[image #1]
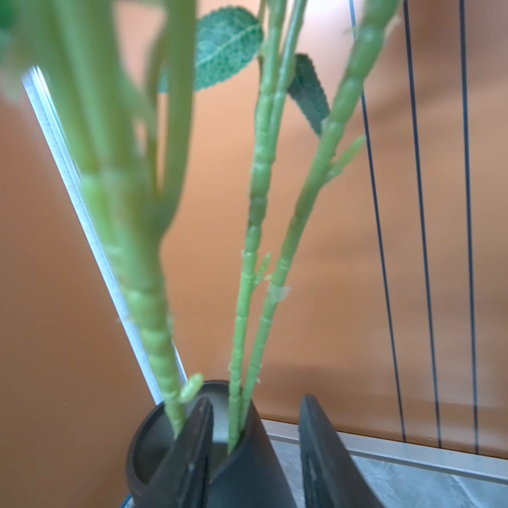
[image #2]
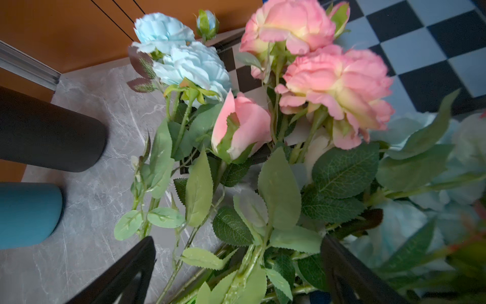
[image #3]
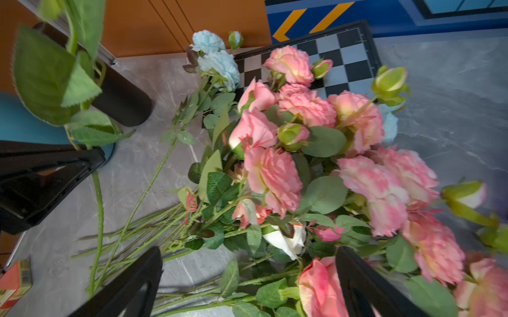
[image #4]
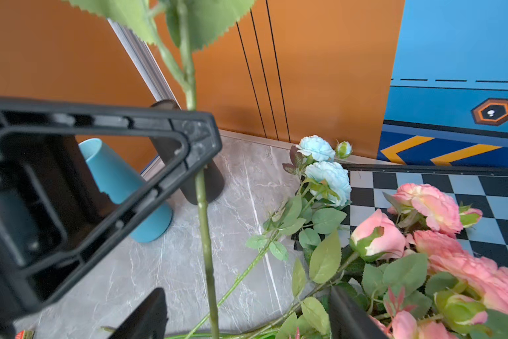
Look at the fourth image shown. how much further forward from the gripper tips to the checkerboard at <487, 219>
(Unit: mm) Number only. 185
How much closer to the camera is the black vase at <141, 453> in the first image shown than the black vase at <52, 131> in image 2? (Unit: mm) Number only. 92
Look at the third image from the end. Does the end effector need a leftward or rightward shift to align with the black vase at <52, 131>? left
